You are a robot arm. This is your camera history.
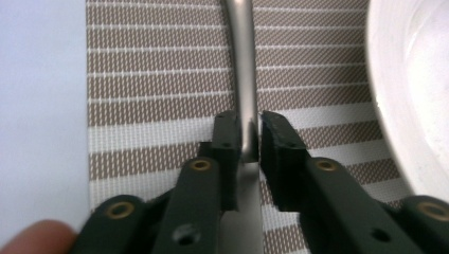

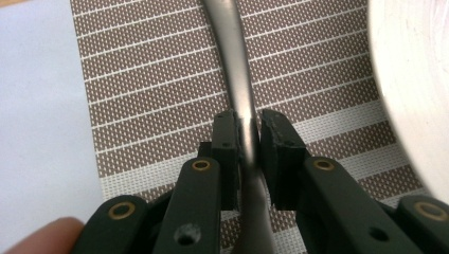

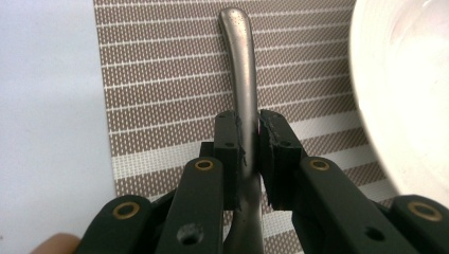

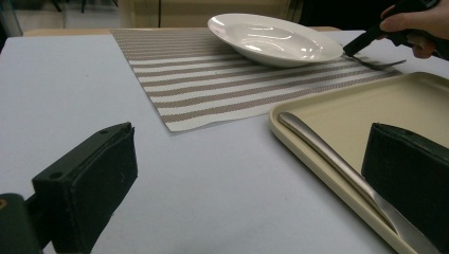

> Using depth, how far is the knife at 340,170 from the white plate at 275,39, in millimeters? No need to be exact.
312
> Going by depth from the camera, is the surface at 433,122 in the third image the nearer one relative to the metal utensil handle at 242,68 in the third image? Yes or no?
no
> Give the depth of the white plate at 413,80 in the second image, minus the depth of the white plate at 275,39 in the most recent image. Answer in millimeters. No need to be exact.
-339
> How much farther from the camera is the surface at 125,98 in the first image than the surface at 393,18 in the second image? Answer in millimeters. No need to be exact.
22
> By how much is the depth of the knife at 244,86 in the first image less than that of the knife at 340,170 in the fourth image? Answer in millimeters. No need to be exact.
75
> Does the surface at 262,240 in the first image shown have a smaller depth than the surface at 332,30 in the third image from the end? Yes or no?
yes
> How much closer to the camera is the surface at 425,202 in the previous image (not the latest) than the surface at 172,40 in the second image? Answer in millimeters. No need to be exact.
63
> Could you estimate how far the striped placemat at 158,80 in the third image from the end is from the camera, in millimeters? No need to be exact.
119
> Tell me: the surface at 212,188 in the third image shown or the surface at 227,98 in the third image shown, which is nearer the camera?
surface at 212,188 in the third image shown
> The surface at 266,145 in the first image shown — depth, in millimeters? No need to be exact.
90
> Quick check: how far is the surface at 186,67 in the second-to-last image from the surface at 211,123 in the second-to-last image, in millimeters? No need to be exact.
37
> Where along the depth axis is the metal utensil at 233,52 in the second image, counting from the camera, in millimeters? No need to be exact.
116
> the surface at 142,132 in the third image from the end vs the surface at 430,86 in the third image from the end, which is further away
surface at 142,132 in the third image from the end
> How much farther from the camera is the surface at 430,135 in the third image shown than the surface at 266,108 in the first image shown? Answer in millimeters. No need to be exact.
34
